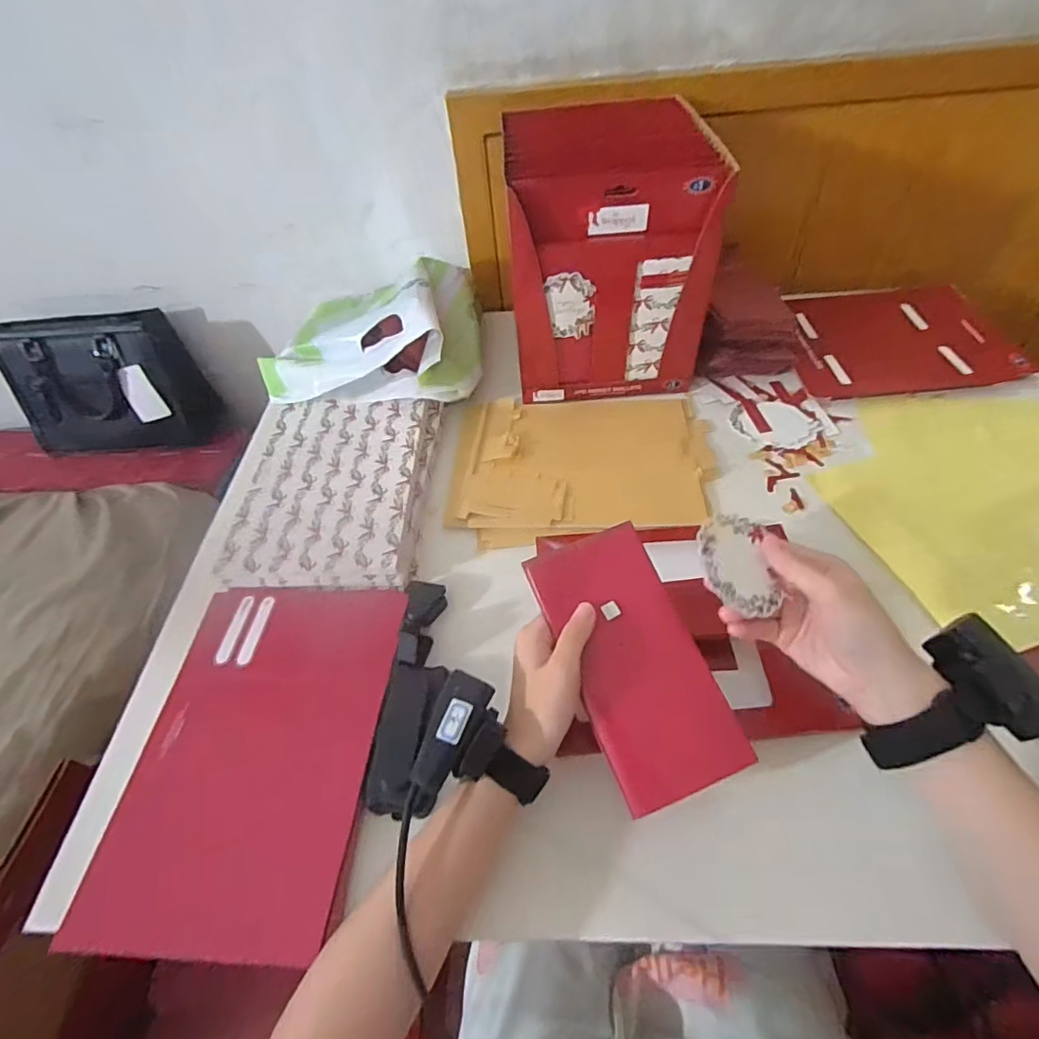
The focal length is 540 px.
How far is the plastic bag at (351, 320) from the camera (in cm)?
66.0
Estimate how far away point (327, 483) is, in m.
0.557
